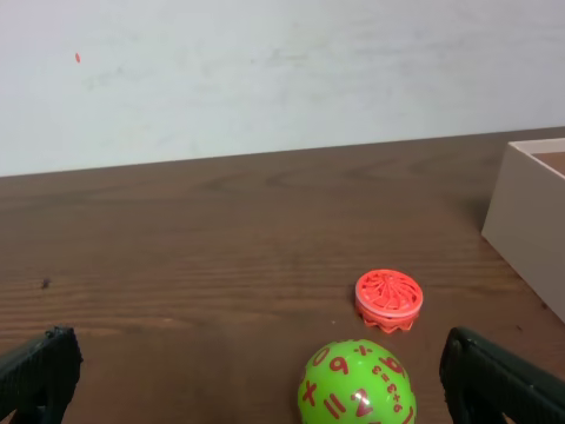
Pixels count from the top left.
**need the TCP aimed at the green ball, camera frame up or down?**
Down

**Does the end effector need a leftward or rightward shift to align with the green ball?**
Right

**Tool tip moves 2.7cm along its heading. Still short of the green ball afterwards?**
Yes

